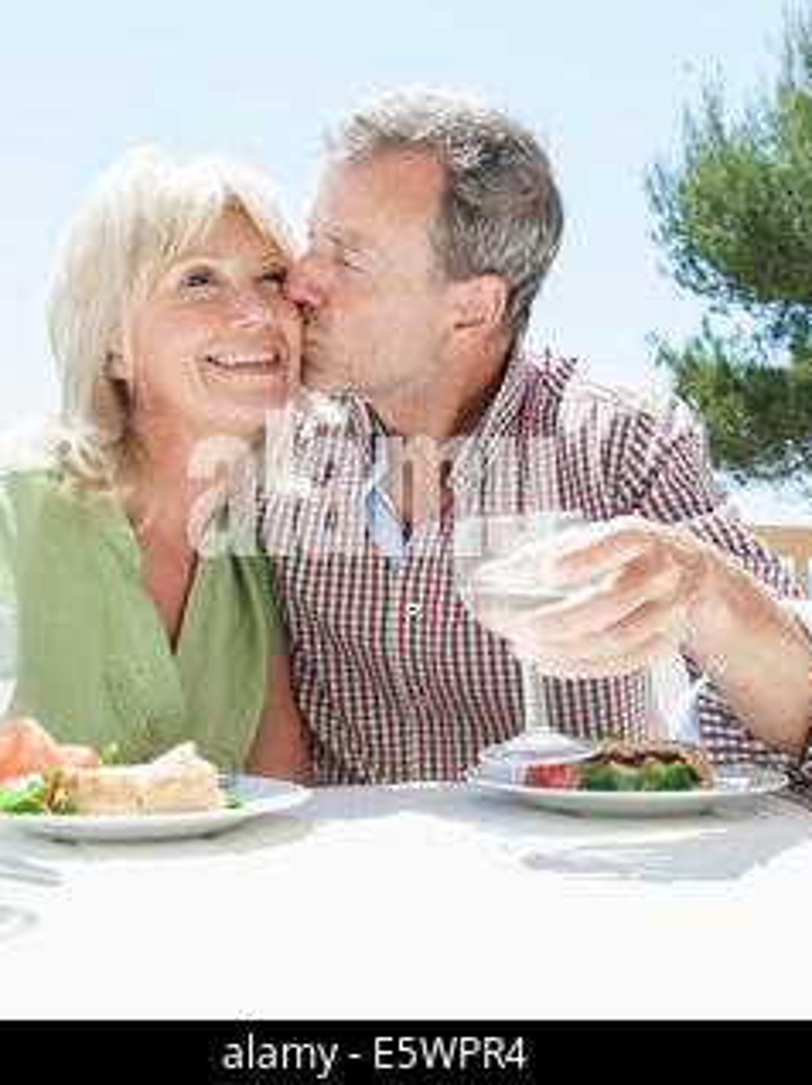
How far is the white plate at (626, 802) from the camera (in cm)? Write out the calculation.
Edges: (469, 786), (786, 784)
True size ≈ 25.9 cm
Apparent size = √((786 − 469)² + (786 − 784)²) = 317 px
Focal length ≈ 1320 px
Distance from the camera = focal length × true size / apparent size = 1320 × 25.9 / 317 = 107.8 cm
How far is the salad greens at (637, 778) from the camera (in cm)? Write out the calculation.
Edges: (579, 777), (694, 777)
True size ≈ 9.6 cm
Apparent size = 694 − 579 = 115 px
Distance from the camera = focal length × true size / apparent size = 1320 × 9.6 / 115 = 110.2 cm
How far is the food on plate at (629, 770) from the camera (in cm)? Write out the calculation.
Edges: (524, 771), (712, 771)
True size ≈ 16.1 cm
Apparent size = 712 − 524 = 188 px
Distance from the camera = focal length × true size / apparent size = 1320 × 16.1 / 188 = 113.0 cm
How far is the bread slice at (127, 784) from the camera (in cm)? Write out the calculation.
Edges: (50, 786), (220, 778)
True size ≈ 12.7 cm
Apparent size = √((220 − 50)² + (786 − 778)²) = 170 px
Distance from the camera = focal length × true size / apparent size = 1320 × 12.7 / 170 = 98.6 cm
